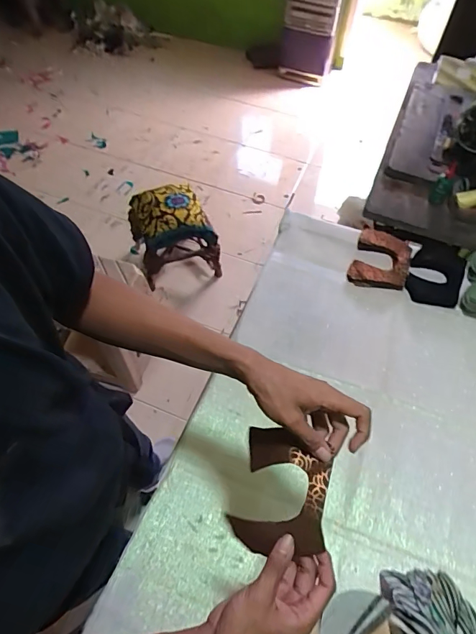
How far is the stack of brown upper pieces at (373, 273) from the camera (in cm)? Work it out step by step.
Edges: (384, 231), (366, 287)
True size: about 14.3 cm
Size in the image = sqrt((384 - 366)^2 + (287 - 231)^2) = 59 px
Focal length: about 420 px
Distance from the camera = focal length * true size / size in the image = 420 * 14.3 / 59 = 101.8 cm
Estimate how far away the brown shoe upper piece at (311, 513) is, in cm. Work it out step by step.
Edges: (266, 428), (266, 556)
True size: about 14.1 cm
Size in the image = 556 - 428 = 128 px
Distance from the camera = focal length * true size / size in the image = 420 * 14.1 / 128 = 46.3 cm
